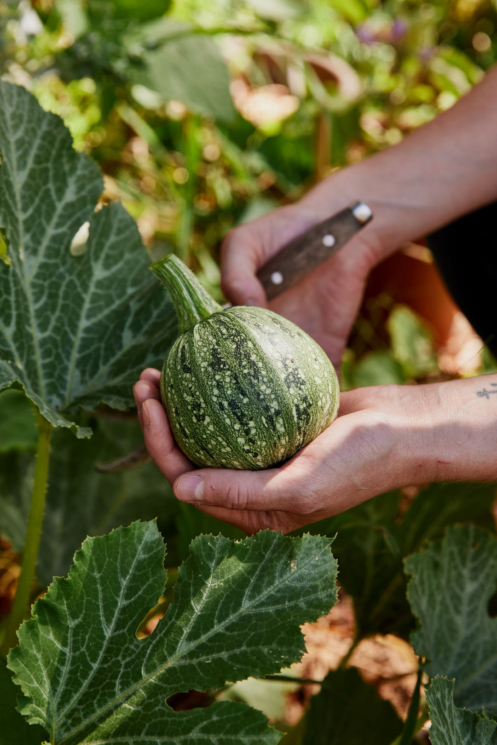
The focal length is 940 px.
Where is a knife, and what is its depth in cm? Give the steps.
Position in the image: (282, 280)
Endpoints: (108, 472), (356, 202)
Apparent size = √((356 − 108)² + (472 − 202)²) = 367 px
Physical size ≈ 21.9 cm
Depth = focal length × physical size ÷ apparent size = 940 × 21.9 ÷ 367 = 56.1 cm
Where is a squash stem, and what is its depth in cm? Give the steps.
Position in the image: (185, 292)
Endpoints: (163, 258), (202, 320)
Apparent size = √((202 − 163)² + (320 − 258)²) = 73 px
Physical size ≈ 3.8 cm
Depth = focal length × physical size ÷ apparent size = 940 × 3.8 ÷ 73 = 48.9 cm
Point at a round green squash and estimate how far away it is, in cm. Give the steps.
Position in the image: (240, 379)
Endpoints: (151, 268), (297, 449)
Apparent size = √((297 − 151)² + (449 − 268)²) = 233 px
Physical size ≈ 11.4 cm
Depth = focal length × physical size ÷ apparent size = 940 × 11.4 ÷ 233 = 46.0 cm
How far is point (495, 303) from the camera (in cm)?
62.0
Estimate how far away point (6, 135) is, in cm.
50.3
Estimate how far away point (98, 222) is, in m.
0.542
